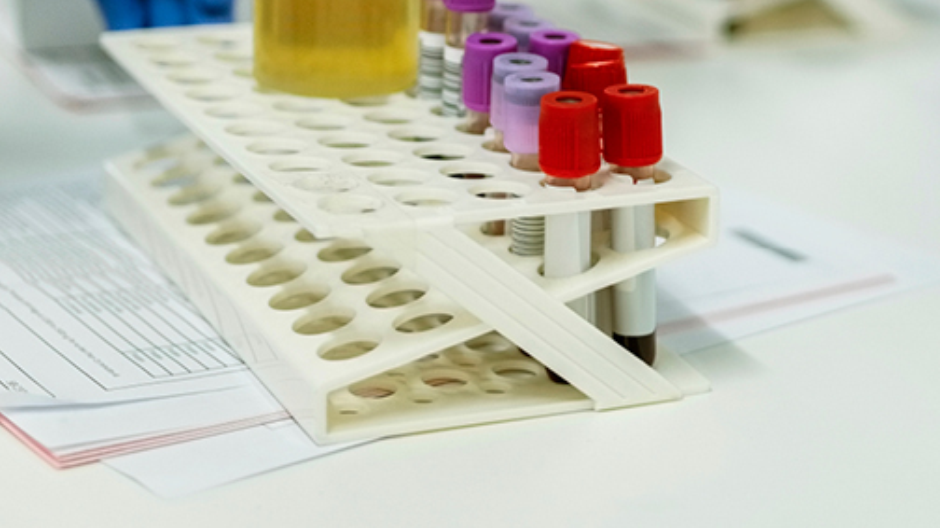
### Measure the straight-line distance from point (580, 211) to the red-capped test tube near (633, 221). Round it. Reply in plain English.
The red-capped test tube near (633, 221) lies at a distance from point (580, 211) of about 2 centimetres.

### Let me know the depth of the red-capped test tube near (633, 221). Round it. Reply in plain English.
From the viewpoint of this photo, the red-capped test tube near (633, 221) is 89 centimetres away.

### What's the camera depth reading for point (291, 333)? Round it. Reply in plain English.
The depth of point (291, 333) is 88 centimetres.

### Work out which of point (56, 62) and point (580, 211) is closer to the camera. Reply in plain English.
Of the two, point (56, 62) and point (580, 211), the one nearest the camera is point (580, 211).

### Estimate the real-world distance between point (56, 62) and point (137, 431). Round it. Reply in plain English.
A string stretched from point (56, 62) to point (137, 431) would measure 35 centimetres.

